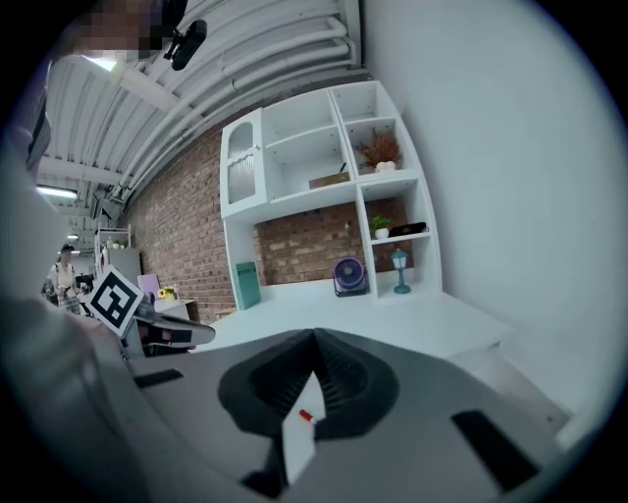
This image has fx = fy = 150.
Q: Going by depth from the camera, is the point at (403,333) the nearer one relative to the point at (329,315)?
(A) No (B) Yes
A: (B) Yes
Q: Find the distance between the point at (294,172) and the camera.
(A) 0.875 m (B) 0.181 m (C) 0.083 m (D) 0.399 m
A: (A) 0.875 m
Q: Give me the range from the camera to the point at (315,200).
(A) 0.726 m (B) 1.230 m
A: (A) 0.726 m
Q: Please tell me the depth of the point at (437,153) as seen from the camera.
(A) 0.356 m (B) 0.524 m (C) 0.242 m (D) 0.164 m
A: (B) 0.524 m
